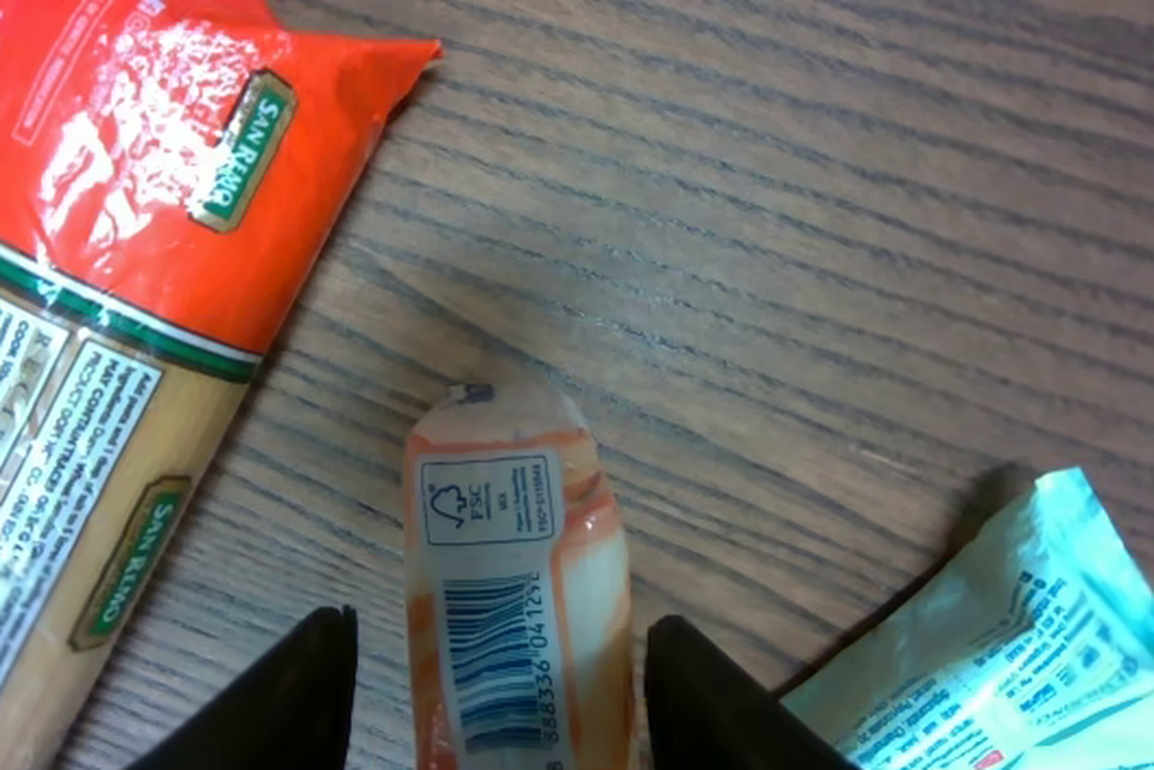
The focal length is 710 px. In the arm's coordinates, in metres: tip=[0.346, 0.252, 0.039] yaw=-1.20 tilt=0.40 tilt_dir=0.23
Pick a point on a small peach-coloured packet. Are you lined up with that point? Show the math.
Small peach-coloured packet: at (520, 502)
Spot straight below the gripper: (500, 649)
Gap right in the image ~ 0.002 m
Gap up in the image ~ 0.021 m
Image right, in the arm's axes = (cos(yaw), sin(yaw)) = (cos(-1.20), sin(-1.20)) = (0.362, -0.932)
Image up, in the arm's axes = (-sin(yaw), cos(yaw)) = (0.932, 0.362)
Move = gap right * image right + gap up * image up = 0.002 * (0.362, -0.932) + 0.021 * (0.932, 0.362) = (0.020, 0.006) m
New position = tip + move = (0.346, 0.252) + (0.020, 0.006) = (0.366, 0.258) m
Distance to move = sqrt(0.020**2 + 0.006**2) = 0.021 m
Lined up (within 0.02 m)? 0.021 >= 0.02, so no
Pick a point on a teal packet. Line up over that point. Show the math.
Teal packet: at (1032, 633)
Spot straight below the gripper: (500, 649)
Gap right in the image ~ 0.088 m
Gap up in the image ~ -0.005 m (measured parallel to the ground, though from here the point appears above the landing spot)
Image right, in the arm's axes = (cos(yaw), sin(yaw)) = (cos(-1.20), sin(-1.20)) = (0.362, -0.932)
Image up, in the arm's axes = (-sin(yaw), cos(yaw)) = (0.932, 0.362)
Move = gap right * image right + gap up * image up = 0.088 * (0.362, -0.932) + (-0.005) * (0.932, 0.362) = (0.027, -0.084) m
New position = tip + move = (0.346, 0.252) + (0.027, -0.084) = (0.373, 0.168) m
Distance to move = sqrt(0.027**2 + (-0.084)**2) = 0.088 m
Already lined up (within 0.02 m)? 0.088 >= 0.02, so no
